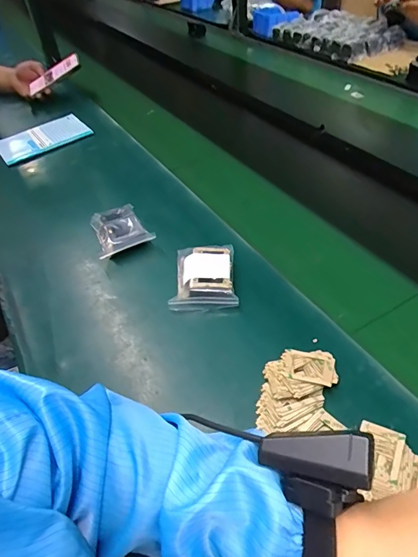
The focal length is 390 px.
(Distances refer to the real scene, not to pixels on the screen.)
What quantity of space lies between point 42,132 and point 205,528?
3.427 ft

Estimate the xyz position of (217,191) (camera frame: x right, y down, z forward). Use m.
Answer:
(0.035, -0.377, 1.718)

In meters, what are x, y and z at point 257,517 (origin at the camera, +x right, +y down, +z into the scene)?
(0.029, 0.146, 0.241)

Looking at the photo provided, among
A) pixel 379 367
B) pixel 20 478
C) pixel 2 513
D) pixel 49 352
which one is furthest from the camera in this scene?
pixel 49 352

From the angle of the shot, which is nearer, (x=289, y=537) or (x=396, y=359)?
(x=289, y=537)

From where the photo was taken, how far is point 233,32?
126.9 centimetres

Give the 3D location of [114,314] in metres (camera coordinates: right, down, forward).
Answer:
(-0.130, 0.049, 0.537)

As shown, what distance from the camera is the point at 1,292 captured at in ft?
1.95

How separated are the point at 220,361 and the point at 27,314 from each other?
0.29 m

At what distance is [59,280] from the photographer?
61.6cm

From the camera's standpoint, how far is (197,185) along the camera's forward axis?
179.9cm

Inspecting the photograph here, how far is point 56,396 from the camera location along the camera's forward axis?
29.9 cm

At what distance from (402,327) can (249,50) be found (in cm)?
117.4

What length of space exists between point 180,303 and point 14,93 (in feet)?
3.24

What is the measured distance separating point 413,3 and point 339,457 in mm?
1221

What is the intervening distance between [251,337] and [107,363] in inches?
7.03

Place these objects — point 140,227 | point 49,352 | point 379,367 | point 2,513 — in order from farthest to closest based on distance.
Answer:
1. point 140,227
2. point 49,352
3. point 379,367
4. point 2,513

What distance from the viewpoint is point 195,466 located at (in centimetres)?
28.0

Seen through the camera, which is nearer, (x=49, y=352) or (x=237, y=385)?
(x=237, y=385)

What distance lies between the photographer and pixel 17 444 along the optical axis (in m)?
0.26

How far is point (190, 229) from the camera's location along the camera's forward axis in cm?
64.7

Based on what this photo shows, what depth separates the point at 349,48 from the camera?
1.03m
